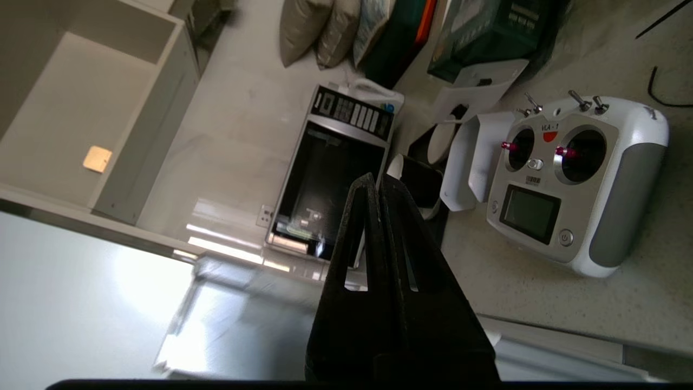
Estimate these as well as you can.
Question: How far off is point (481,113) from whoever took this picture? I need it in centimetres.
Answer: 58.4

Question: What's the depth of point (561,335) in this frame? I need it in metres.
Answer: 0.337

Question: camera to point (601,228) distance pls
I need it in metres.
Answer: 0.294

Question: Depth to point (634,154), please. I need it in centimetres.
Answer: 28.5

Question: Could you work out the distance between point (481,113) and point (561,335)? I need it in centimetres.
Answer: 37.0

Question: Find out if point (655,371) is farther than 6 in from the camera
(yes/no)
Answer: Yes

